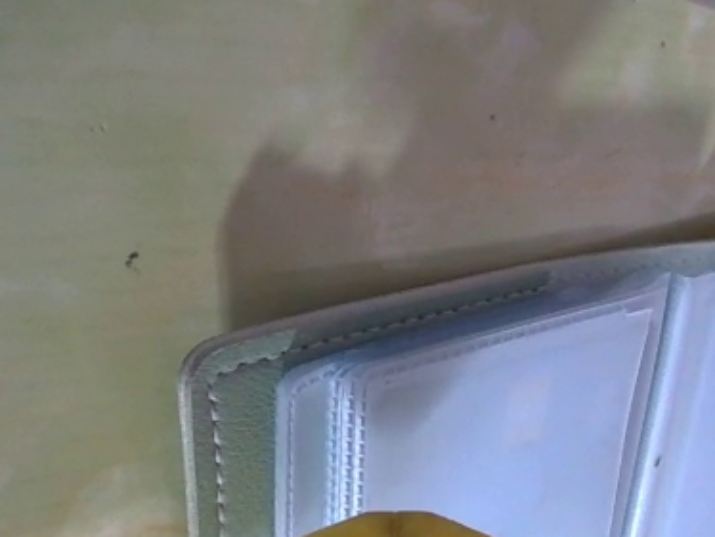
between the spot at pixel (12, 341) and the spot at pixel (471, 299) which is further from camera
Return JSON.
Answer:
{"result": "spot at pixel (471, 299)"}
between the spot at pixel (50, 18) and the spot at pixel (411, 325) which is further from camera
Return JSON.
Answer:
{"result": "spot at pixel (411, 325)"}
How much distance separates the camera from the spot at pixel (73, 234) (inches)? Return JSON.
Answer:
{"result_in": 3.3}
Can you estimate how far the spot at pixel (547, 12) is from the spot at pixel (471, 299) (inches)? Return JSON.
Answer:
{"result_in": 1.6}
